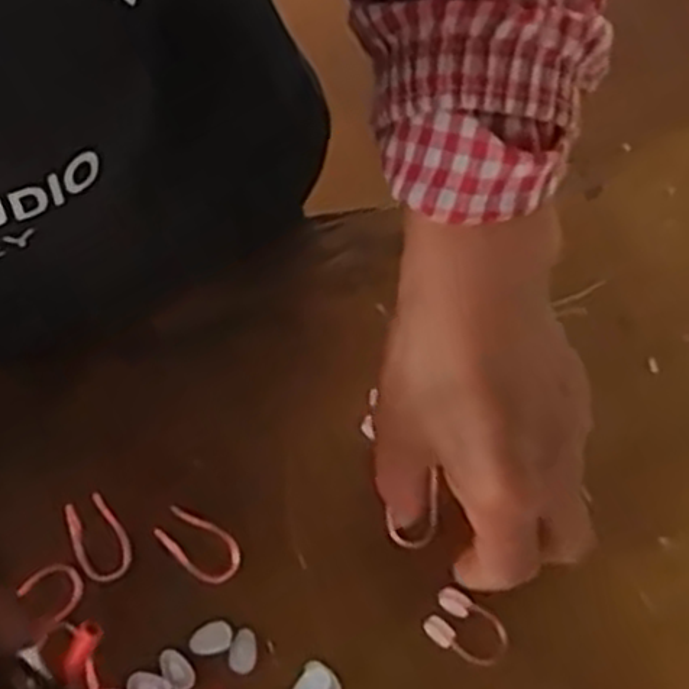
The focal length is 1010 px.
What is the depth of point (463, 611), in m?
0.401
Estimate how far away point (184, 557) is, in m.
0.419
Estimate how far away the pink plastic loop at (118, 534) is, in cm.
42.1
